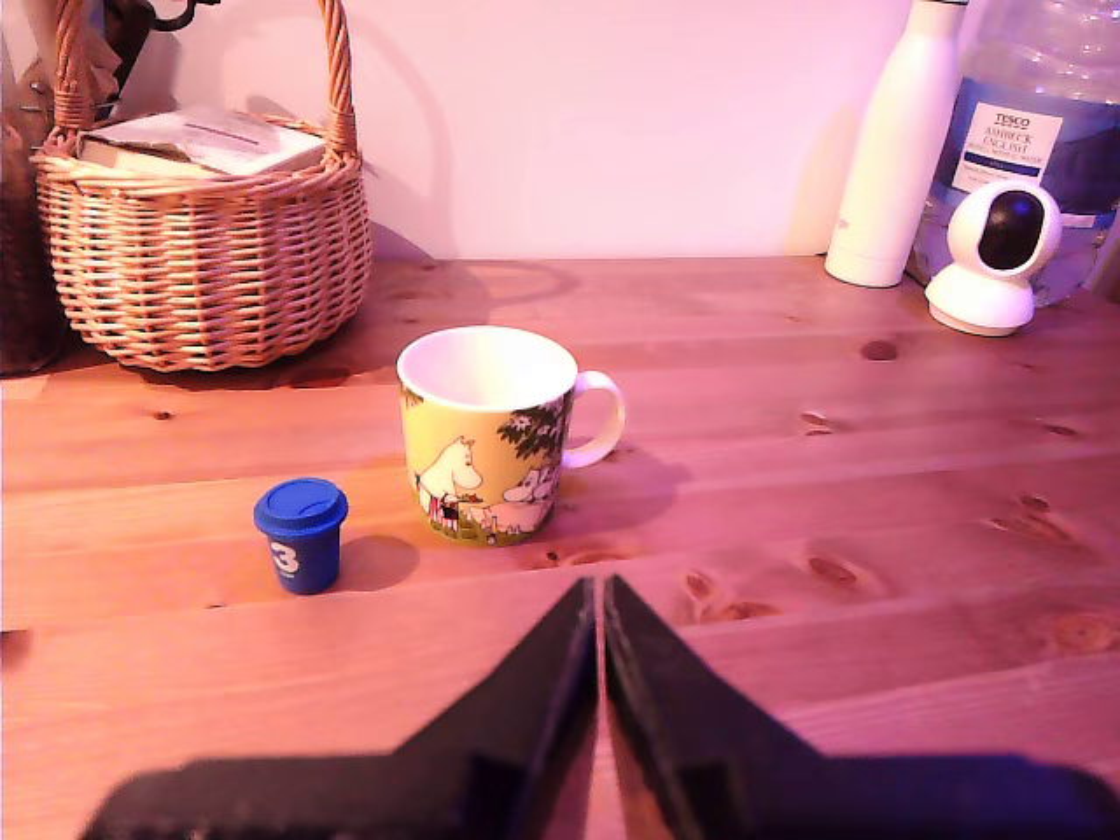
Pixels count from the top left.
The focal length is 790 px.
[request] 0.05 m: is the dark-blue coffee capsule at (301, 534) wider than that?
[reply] nope
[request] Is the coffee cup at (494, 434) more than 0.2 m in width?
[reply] nope
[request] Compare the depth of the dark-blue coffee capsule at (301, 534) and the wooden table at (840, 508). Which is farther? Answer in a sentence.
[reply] The wooden table lies farther out.
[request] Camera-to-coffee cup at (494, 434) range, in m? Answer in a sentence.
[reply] It's roughly 0.335 m from the lens.
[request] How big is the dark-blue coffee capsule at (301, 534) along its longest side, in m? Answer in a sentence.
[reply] My estimate is 0.049 m.
